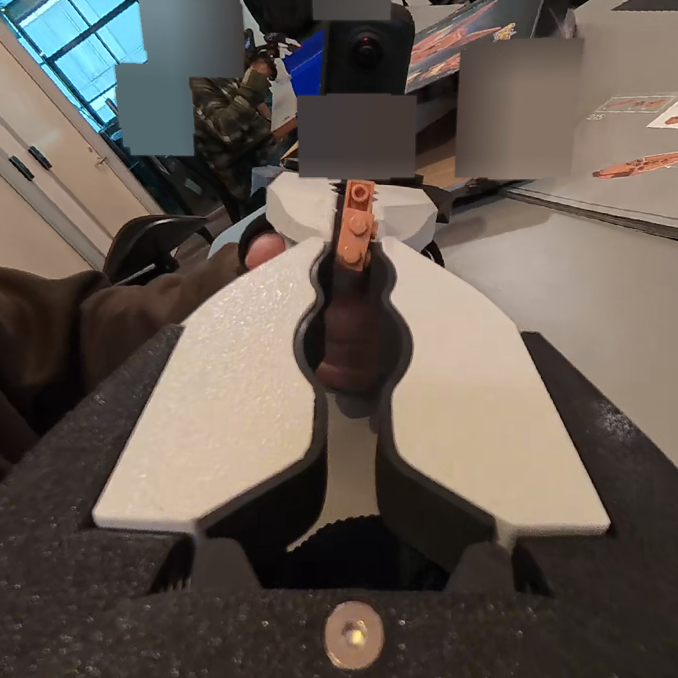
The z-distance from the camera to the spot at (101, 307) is 38.2 cm.
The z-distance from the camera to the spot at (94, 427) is 7.8 cm.
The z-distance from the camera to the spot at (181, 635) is 5.4 cm.
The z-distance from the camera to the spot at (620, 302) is 24.5 cm.
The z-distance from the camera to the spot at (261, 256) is 20.7 cm.
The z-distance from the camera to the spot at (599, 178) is 31.5 cm.
